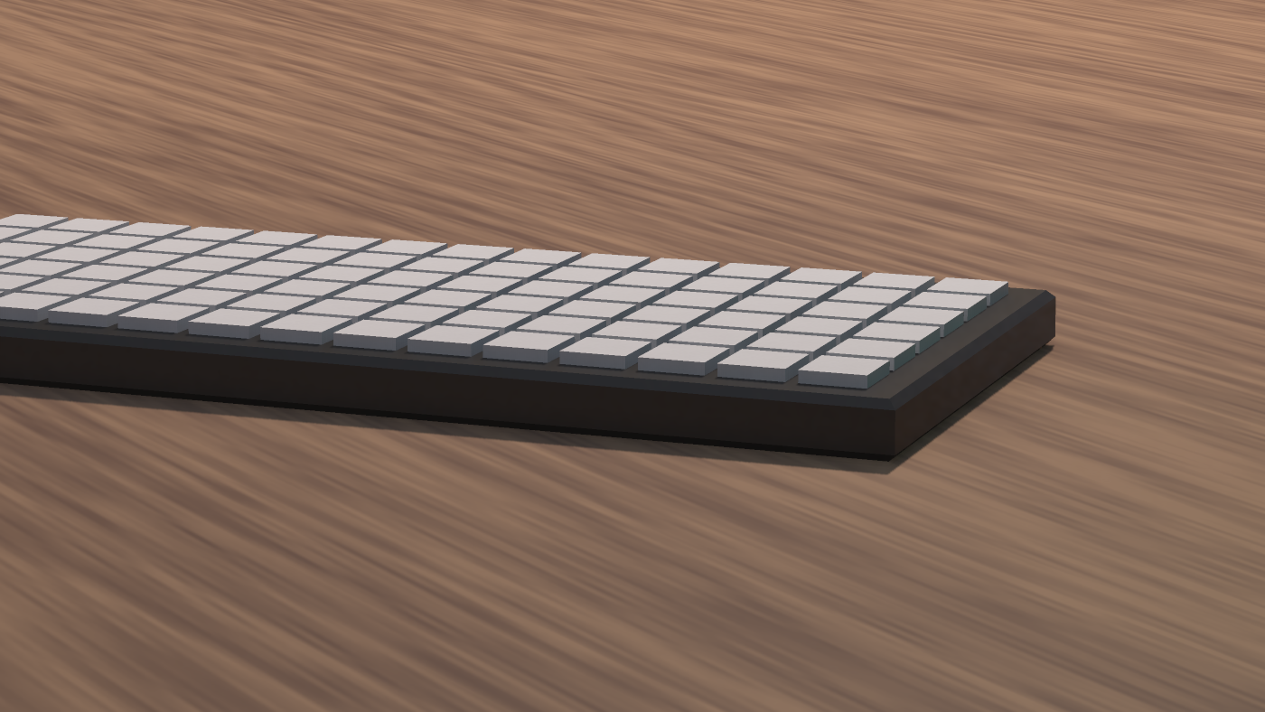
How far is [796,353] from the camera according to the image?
0.811 metres

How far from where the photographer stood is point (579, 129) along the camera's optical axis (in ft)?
4.073

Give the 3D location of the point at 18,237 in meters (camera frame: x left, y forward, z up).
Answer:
(0.164, 0.963, 0.032)

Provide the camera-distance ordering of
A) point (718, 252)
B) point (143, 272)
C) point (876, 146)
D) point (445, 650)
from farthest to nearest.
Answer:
point (876, 146) > point (718, 252) > point (143, 272) > point (445, 650)

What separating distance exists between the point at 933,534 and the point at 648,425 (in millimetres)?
97

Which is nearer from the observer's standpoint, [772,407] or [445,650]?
[445,650]

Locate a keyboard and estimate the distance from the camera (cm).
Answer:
[507,334], 83.3 cm

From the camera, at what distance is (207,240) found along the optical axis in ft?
3.127

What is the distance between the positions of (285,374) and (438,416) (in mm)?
39

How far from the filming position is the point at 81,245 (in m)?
0.946

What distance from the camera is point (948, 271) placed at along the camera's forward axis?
3.250 ft

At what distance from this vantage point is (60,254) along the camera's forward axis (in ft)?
3.064

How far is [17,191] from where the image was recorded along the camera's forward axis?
1.128 metres

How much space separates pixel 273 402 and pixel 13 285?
95mm

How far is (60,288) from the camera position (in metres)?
0.890

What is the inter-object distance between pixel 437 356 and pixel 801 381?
87 millimetres

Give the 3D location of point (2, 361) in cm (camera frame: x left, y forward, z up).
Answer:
(15.0, 86.1, -0.1)

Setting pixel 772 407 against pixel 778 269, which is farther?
pixel 778 269
